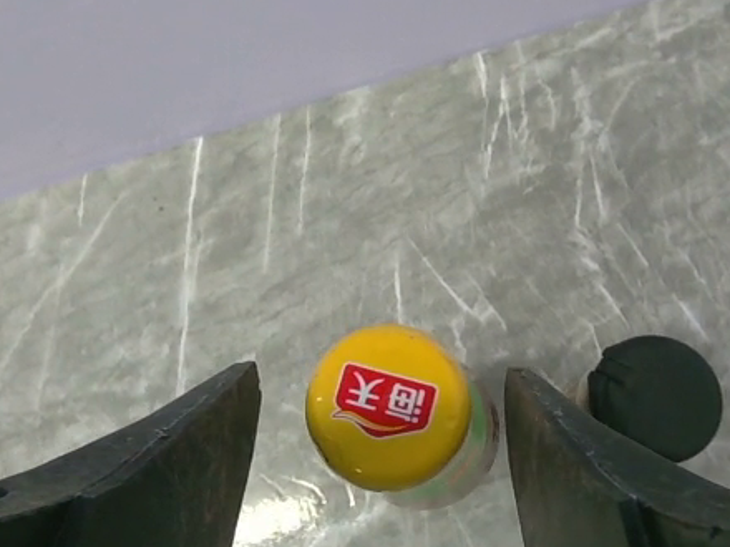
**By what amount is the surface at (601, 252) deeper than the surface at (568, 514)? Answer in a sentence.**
It's 0.233 metres deeper.

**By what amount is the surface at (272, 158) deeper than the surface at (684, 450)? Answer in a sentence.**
It's 0.169 metres deeper.

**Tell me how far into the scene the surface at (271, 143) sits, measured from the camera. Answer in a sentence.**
It's about 0.364 metres away.

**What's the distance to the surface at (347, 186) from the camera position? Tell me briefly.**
0.349 metres from the camera.

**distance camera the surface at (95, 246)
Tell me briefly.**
About 0.363 metres.

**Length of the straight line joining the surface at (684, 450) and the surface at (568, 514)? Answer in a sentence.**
I'd say 0.130 metres.

